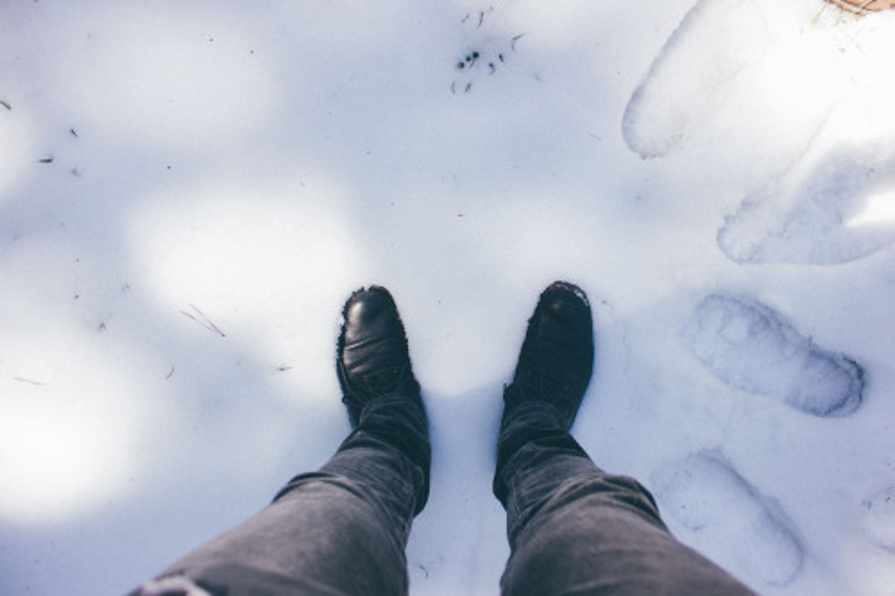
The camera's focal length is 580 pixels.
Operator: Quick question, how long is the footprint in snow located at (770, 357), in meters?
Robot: 0.285 meters
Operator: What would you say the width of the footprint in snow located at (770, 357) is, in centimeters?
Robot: 11.9 centimeters
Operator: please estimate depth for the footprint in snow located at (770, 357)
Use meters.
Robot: 0.876 meters
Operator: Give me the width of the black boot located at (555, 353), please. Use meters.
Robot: 0.113 meters
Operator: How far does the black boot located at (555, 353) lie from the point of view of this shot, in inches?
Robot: 36.1 inches
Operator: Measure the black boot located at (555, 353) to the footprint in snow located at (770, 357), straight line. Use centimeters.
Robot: 31.9 centimeters
